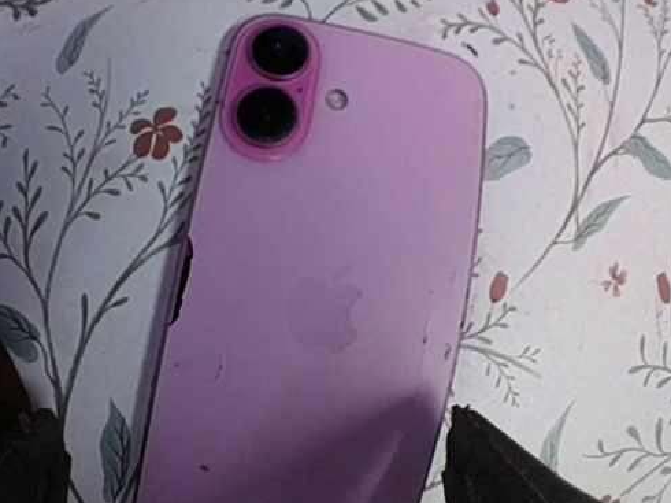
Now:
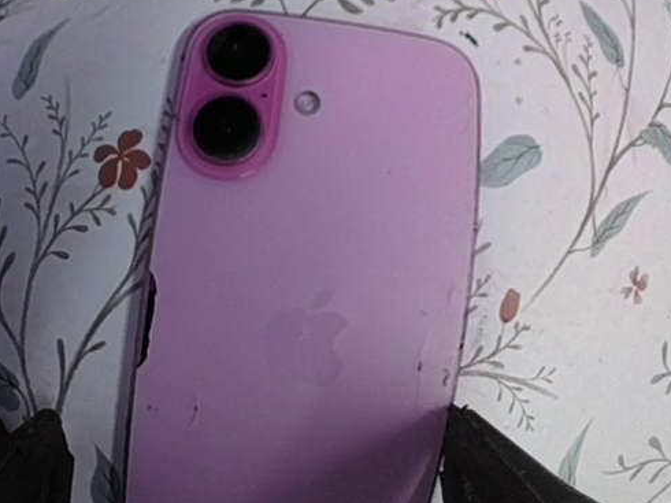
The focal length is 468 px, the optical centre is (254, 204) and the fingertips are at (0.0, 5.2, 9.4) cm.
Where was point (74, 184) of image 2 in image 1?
[110, 152]
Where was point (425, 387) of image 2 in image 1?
[428, 358]
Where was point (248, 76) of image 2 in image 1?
[287, 72]
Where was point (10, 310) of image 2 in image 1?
[38, 265]
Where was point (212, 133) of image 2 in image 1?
[253, 119]
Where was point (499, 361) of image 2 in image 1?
[487, 337]
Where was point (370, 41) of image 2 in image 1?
[394, 51]
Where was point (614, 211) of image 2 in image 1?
[596, 211]
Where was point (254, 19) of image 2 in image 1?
[293, 24]
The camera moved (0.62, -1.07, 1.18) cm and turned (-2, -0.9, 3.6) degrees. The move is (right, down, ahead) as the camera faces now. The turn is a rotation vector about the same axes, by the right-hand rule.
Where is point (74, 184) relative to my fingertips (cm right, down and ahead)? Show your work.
Match in image 1: (110, 152)
Lens distortion: small
With the camera's turn undone = (110, 152) rotated by (2, 0.9, -3.6) degrees = (114, 145)
Parallax in x = 114 - 74 = 40 px
Pixels from centre = 114 - 254 = -140 px
Depth = (focal length * move right - pixels from centre * move ahead) / parallax = (468 * 0.62 - (-140) * 1.18) / 40 = (290.16 - (-165.2)) / 40 = 455.36 / 40 = 11.4 cm
Right of the camera: about -4.6 cm
Down from the camera: about -0.5 cm
From the fingertips = (right, down, depth) - fingertips = (-4.6, -0.5, 11.4) - (0.0, 5.2, 9.4) = (-4.6, -5.7, 2.0) cm
If I closed now, would that point be between the fingertips? no
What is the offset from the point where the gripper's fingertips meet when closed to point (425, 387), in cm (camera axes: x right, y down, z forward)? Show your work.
Match in image 1: (428, 358)
Lens distortion: too large to triangulate
Estimated depth: about 9.6 cm
Right of the camera: about 3.9 cm
Down from the camera: about 4.2 cm
From the fingertips = (right, down, depth) - fingertips = (3.9, 4.2, 9.6) - (0.0, 5.2, 9.4) = (3.9, -1.0, 0.2) cm
If I closed now, would that point be between the fingertips? maybe
